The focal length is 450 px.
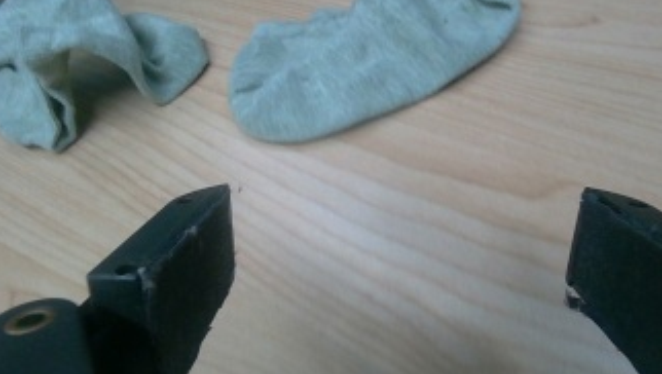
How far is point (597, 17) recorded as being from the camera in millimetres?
201

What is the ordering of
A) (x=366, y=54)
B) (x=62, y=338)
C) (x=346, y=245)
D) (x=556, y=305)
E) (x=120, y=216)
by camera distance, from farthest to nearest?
(x=366, y=54), (x=120, y=216), (x=346, y=245), (x=556, y=305), (x=62, y=338)

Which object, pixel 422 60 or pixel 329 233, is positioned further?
pixel 422 60

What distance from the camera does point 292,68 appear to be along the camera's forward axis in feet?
0.652

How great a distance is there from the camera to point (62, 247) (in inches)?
6.80

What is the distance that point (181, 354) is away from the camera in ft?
0.245

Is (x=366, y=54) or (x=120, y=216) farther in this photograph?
(x=366, y=54)

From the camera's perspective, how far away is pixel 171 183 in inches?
7.20

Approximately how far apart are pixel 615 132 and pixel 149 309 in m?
0.168

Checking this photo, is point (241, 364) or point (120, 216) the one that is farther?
point (120, 216)

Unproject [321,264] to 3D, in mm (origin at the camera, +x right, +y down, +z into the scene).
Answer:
(-3, 26, 150)

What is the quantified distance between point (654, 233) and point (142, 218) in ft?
0.534

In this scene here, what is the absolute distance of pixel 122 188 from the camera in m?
0.186

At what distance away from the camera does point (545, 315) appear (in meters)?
0.127

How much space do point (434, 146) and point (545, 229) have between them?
5.1cm

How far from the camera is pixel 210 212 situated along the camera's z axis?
0.086 meters

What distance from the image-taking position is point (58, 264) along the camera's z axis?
168mm

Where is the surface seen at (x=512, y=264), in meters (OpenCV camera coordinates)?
(0.058, 0.024, 0.138)

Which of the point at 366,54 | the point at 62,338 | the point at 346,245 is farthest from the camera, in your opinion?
the point at 366,54

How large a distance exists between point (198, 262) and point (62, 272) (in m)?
0.113

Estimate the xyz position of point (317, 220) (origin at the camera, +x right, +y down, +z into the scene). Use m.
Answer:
(-0.004, 0.012, 0.160)

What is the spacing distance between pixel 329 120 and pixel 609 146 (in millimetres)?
106
